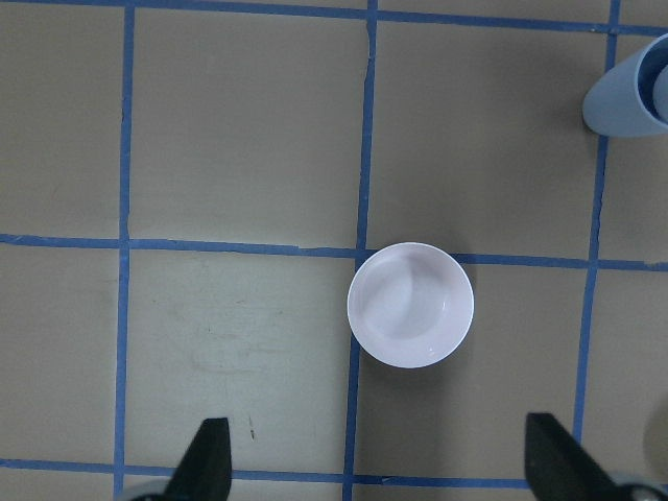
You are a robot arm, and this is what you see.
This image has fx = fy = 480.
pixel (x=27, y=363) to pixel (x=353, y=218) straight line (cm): 37.1
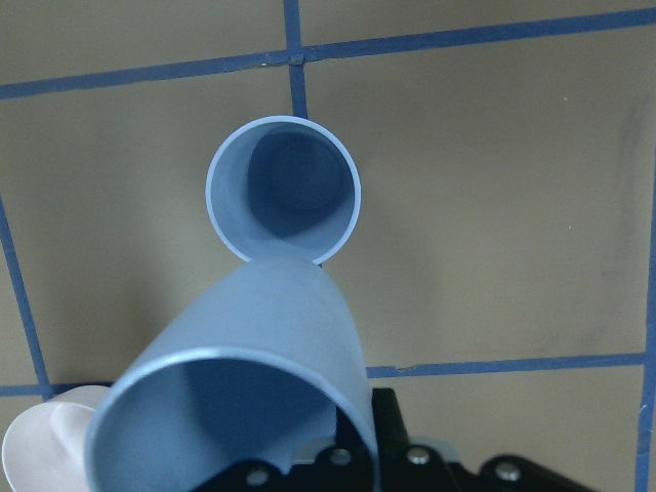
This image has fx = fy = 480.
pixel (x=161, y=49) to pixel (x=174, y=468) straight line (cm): 27.4
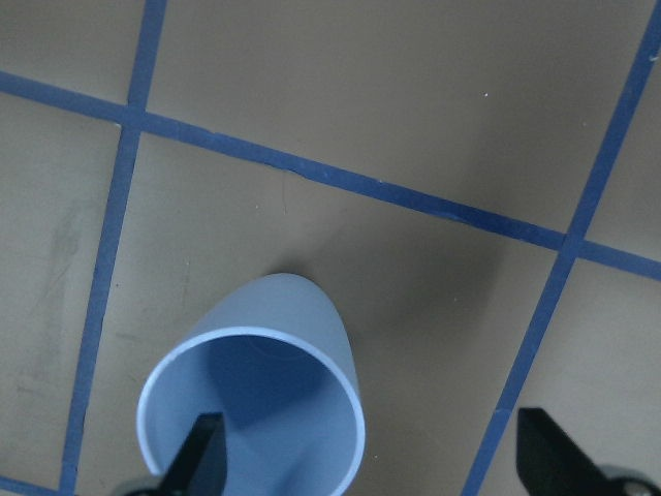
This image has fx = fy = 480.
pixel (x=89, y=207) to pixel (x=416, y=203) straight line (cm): 17.0
